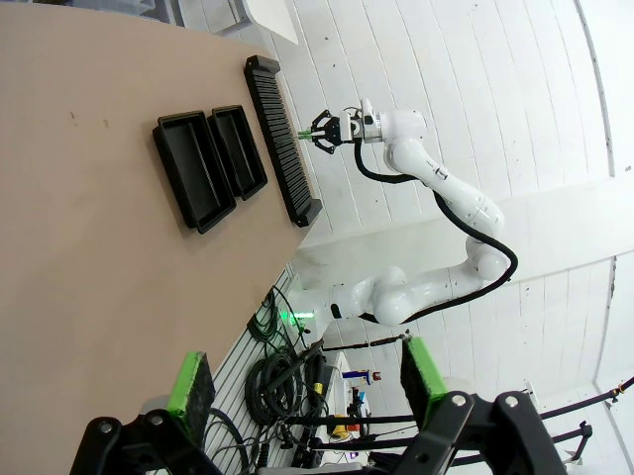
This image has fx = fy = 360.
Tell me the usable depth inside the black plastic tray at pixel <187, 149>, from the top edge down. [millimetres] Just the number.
25
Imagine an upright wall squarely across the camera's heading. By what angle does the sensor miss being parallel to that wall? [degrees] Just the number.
17
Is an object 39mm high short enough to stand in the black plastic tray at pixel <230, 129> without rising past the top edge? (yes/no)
no
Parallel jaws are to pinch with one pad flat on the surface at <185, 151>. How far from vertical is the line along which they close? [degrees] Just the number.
0
